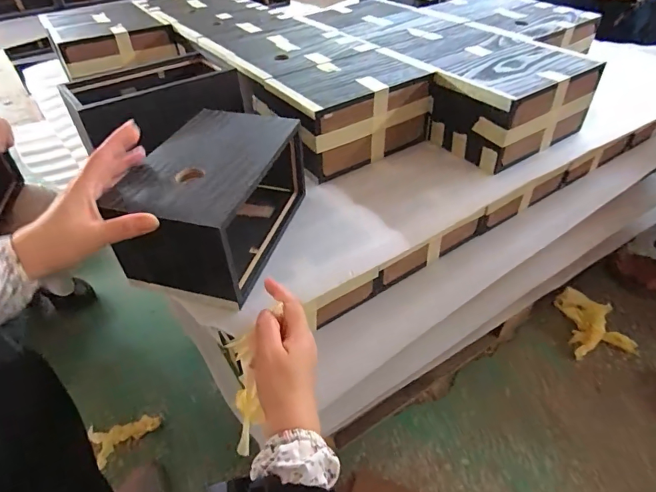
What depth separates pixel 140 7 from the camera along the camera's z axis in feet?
3.29

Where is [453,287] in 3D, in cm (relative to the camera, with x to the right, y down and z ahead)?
(17.3, 5.6, 57.8)

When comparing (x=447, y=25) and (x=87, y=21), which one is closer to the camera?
(x=447, y=25)

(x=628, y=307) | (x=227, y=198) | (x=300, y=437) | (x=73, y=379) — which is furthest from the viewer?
(x=628, y=307)

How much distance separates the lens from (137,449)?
79.5cm

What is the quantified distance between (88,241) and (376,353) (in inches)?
13.56

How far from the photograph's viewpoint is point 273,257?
484 millimetres

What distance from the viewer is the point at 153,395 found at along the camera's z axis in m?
0.89

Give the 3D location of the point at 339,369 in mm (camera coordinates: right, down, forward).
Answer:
(14, 153, 520)

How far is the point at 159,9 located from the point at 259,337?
931mm

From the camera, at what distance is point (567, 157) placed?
63.5cm

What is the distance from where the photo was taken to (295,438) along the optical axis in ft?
1.07

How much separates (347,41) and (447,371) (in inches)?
26.50

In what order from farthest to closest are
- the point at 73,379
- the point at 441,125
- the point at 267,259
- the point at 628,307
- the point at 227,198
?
1. the point at 628,307
2. the point at 73,379
3. the point at 441,125
4. the point at 267,259
5. the point at 227,198

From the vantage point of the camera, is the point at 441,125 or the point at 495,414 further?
the point at 495,414

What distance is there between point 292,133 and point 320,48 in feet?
1.01

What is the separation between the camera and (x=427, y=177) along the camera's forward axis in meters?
0.61

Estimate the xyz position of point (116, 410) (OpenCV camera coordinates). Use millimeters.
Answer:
(-435, 338, 862)

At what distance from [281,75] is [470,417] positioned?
75.0 cm

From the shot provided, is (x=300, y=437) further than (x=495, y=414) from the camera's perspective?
No

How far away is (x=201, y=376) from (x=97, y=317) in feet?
1.05

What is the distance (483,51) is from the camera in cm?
67.8

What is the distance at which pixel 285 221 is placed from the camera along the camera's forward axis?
530 mm
